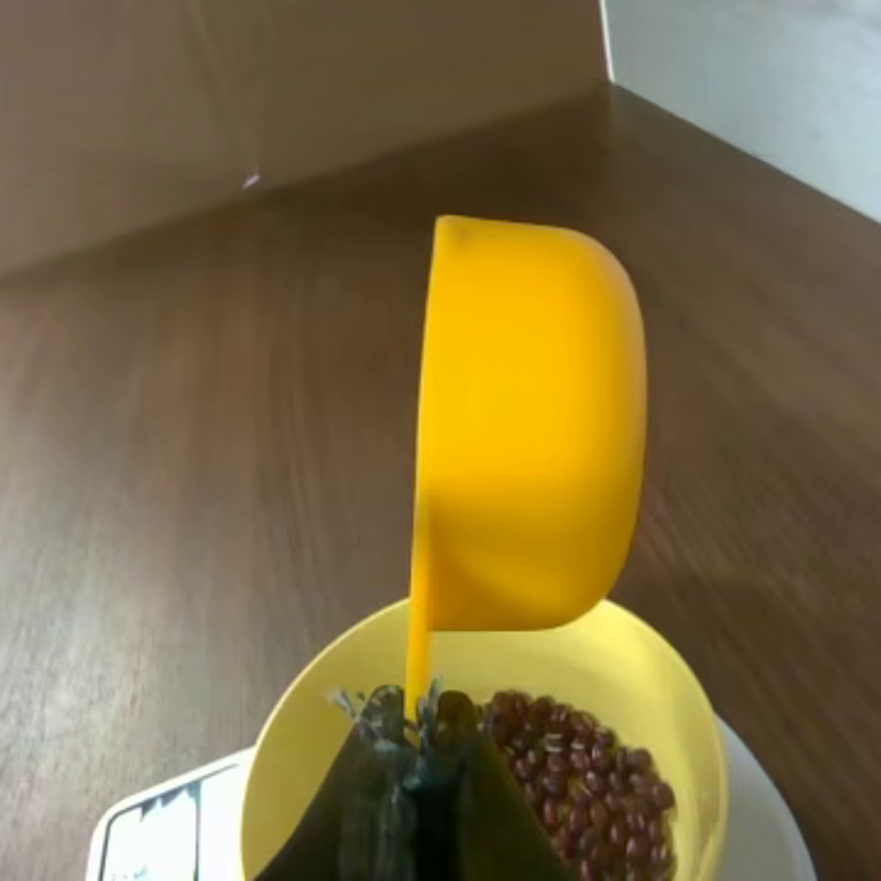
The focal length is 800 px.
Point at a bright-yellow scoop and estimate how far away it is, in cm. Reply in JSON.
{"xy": [532, 343], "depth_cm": 10.2}
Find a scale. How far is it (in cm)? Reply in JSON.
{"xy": [170, 833], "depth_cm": 27.2}
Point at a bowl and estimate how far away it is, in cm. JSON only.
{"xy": [598, 661], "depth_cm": 22.9}
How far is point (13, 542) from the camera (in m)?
0.47
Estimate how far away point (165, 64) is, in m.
0.80
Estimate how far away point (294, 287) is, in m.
0.66
